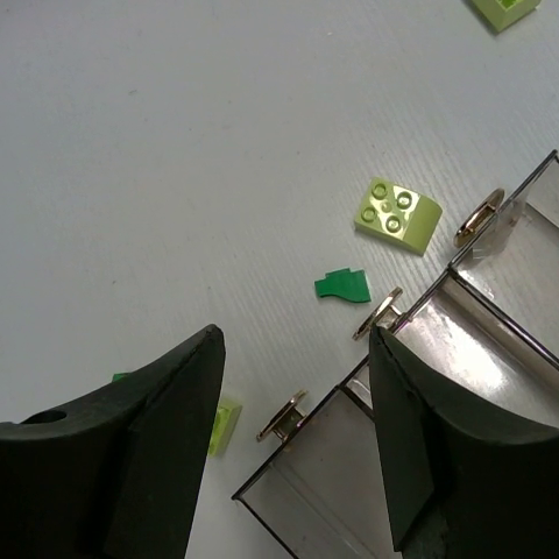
Q: Does the end effector need a leftward or rightward shift to align with the small green brick seen at x=398, y=216?
A: right
Q: Ignoring left-right and up-down, how far ahead of the fingers along the gripper's axis is the dark green lego seen at x=344, y=284, in millimetres?
A: 98 mm
Q: From the fingertips, how far forward (along the gripper axis) is the small green brick seen at x=398, y=216, in millimetres?
A: 128 mm
Q: From the jaws, how far left or right is the dark green lego seen at x=344, y=284, in millimetres?
A: right 24 mm
